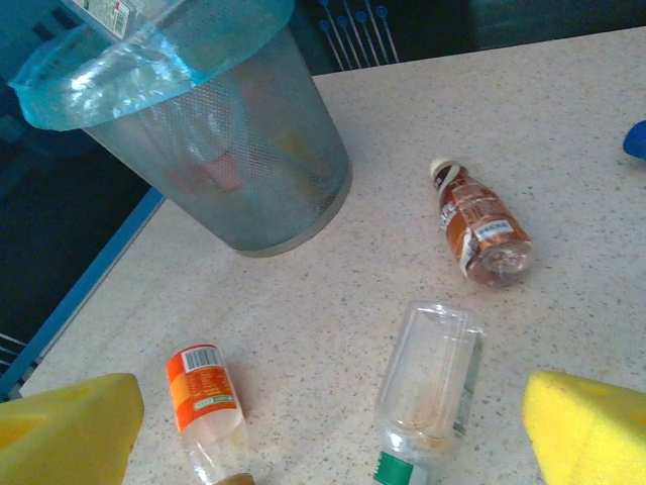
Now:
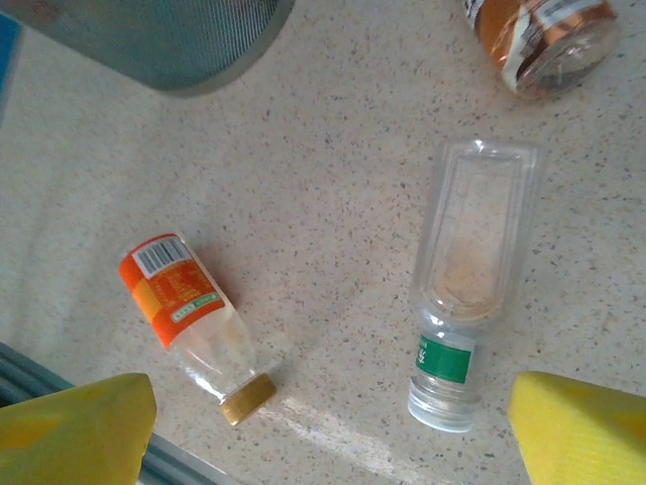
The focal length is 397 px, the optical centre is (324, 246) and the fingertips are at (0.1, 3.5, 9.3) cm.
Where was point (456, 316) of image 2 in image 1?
[405, 432]
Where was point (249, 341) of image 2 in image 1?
[247, 449]
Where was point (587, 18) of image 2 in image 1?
[504, 238]
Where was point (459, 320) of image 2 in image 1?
[409, 438]
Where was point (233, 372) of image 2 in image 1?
[226, 470]
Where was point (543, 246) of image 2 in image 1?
[491, 397]
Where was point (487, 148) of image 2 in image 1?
[441, 309]
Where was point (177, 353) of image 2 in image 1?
[187, 437]
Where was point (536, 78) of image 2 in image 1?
[481, 271]
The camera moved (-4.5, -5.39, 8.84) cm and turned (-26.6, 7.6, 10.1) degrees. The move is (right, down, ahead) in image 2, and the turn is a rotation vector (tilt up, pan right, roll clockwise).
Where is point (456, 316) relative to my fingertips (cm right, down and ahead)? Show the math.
Match in image 1: (405, 432)
Lens distortion: small
With the camera's turn undone = (405, 432) rotated by (26.6, -7.6, -10.1) degrees = (359, 224)
Disparity in x = 359 - 456 = -97 px
Pixels from centre = 359 - 324 = 35 px
Depth = (focal length * move right - pixels from centre * move ahead) / disparity = (397 * (-4.5) - 35 * 8.84) / (-97) = (-1786.5 - 309.4) / (-97) = -2095.9 / (-97) = 21.6 cm
Right of the camera = (x - centre x) * depth / focal length = (456 - 324) * 21.6 / 397 = 7.2 cm
Down from the camera = (y - centre y) * depth / focal length = (316 - 246) * 21.6 / 397 = 3.8 cm
Offset = (right, down, depth) - fingertips = (7.2, 3.8, 21.6) - (0.1, 3.5, 9.3) = (7.1, 0.3, 12.3) cm
Between the fingers? no
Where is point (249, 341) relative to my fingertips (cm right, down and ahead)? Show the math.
Match in image 1: (247, 449)
Lens distortion: small
With the camera's turn undone = (247, 449) rotated by (26.6, -7.6, -10.1) degrees = (221, 266)
Disparity in y = 266 - 341 = -75 px
Pixels from centre = 266 - 246 = 20 px
Depth = (focal length * move down - pixels from centre * move ahead) / disparity = (397 * (-5.39) - 20 * 8.84) / (-75) = (-2139.83 - 176.8) / (-75) = -2316.63 / (-75) = 30.9 cm
Right of the camera = (x - centre x) * depth / focal length = (249 - 324) * 30.9 / 397 = -5.8 cm
Down from the camera = (y - centre y) * depth / focal length = (341 - 246) * 30.9 / 397 = 7.4 cm
Offset = (right, down, depth) - fingertips = (-5.8, 7.4, 30.9) - (0.1, 3.5, 9.3) = (-5.9, 3.9, 21.6) cm
Between the fingers? no
